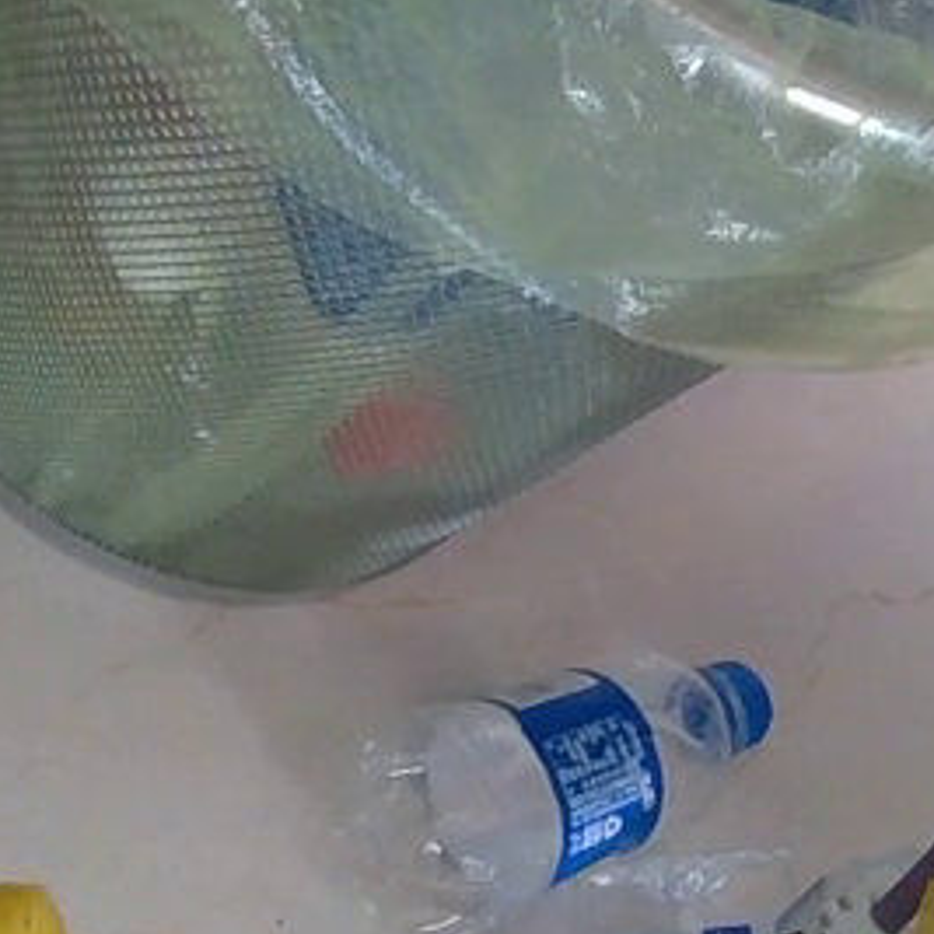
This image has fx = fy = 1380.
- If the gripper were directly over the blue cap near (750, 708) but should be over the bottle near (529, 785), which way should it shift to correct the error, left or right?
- Left.
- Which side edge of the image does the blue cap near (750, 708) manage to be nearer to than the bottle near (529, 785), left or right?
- Right.
